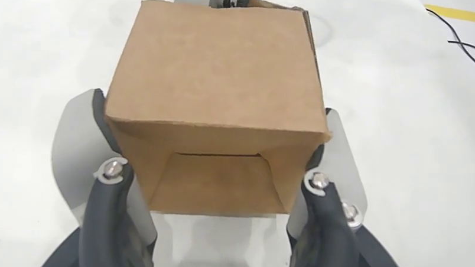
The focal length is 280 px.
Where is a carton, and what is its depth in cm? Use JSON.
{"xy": [215, 66], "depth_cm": 11.0}
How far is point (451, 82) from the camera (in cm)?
26.1
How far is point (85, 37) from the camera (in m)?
0.241
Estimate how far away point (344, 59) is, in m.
0.261
